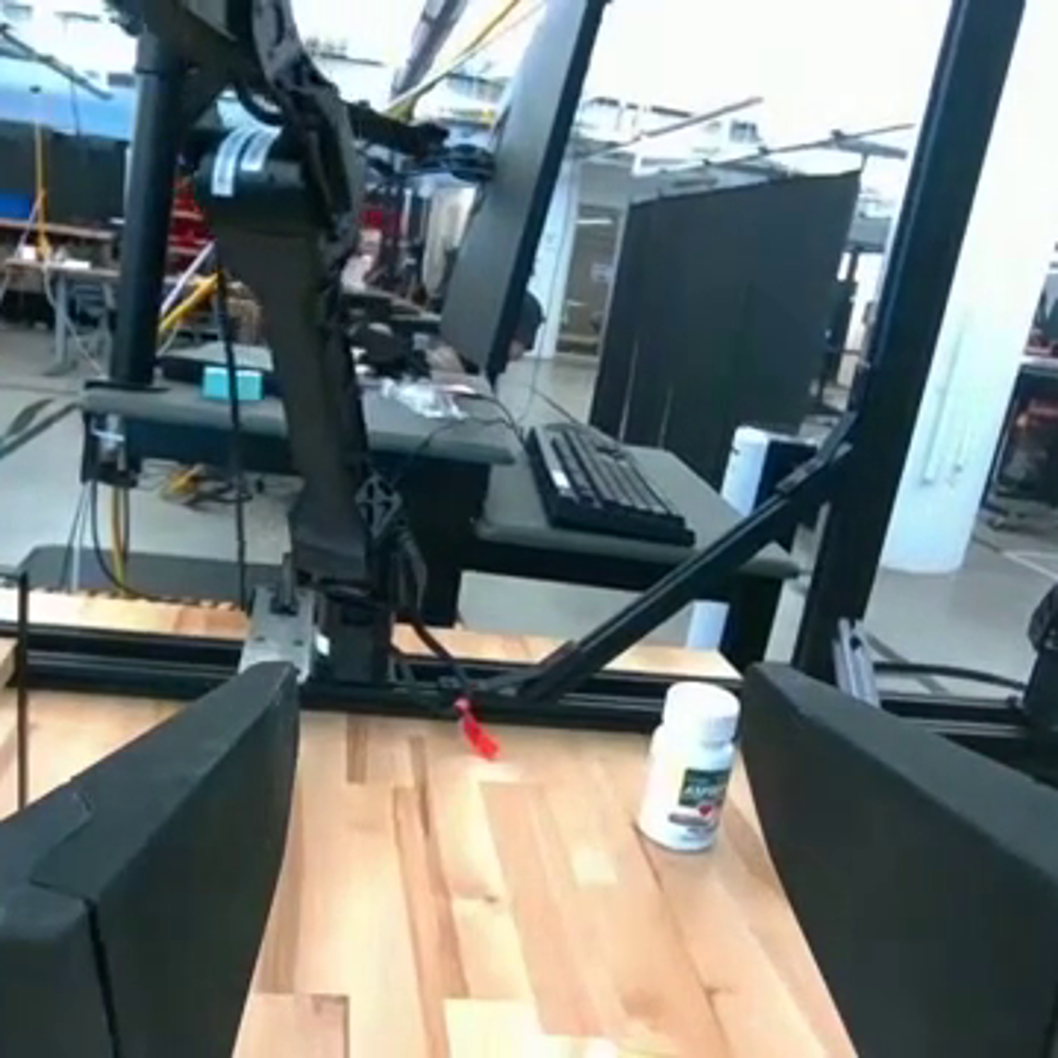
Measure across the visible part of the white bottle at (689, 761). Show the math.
Physical size: about 10.5 cm
Edge pixels: (672, 851), (705, 684)
Size in pixels = sqrt((705 - 672)^2 + (851 - 684)^2) = 170 px
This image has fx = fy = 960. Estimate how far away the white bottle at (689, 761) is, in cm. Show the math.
Depth = focal length * physical size / size in pixels = 960 * 10.5 / 170 = 59.3 cm
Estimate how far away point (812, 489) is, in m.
0.681
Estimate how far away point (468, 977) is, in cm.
45.6
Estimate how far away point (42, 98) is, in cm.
424.9
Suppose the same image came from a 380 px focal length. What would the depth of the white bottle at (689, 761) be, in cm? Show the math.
Depth = focal length * physical size / size in pixels = 380 * 10.5 / 170 = 23.5 cm
